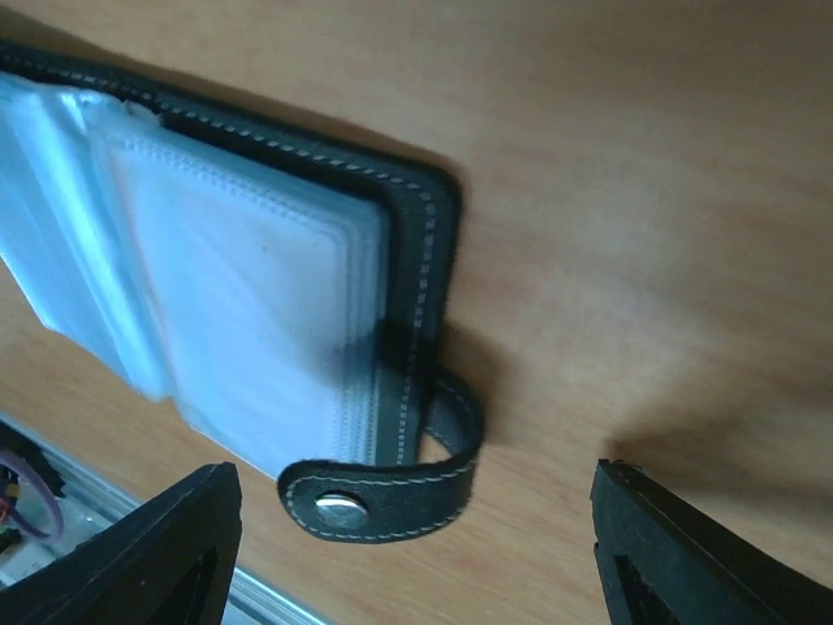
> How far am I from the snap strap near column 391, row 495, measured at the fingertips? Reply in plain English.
Right now, the snap strap near column 391, row 495 is 7 millimetres from the gripper tips.
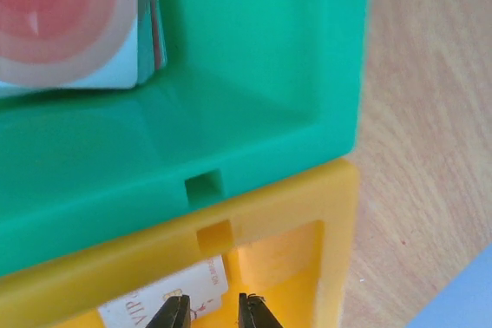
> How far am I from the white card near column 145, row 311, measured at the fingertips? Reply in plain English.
Right now, the white card near column 145, row 311 is 71 millimetres from the gripper tips.
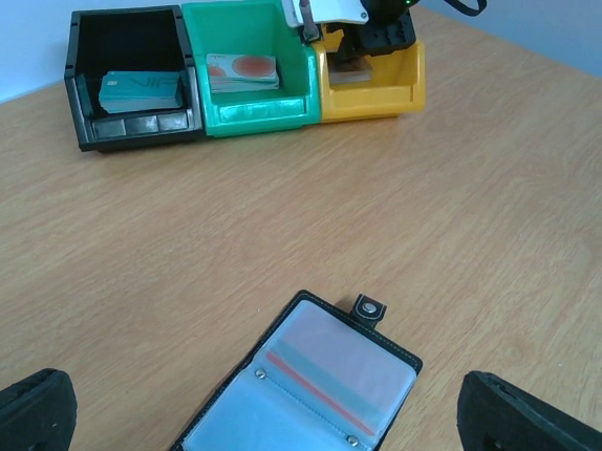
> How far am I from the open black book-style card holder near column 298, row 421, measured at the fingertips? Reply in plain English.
Right now, the open black book-style card holder near column 298, row 421 is 179 millimetres from the gripper tips.
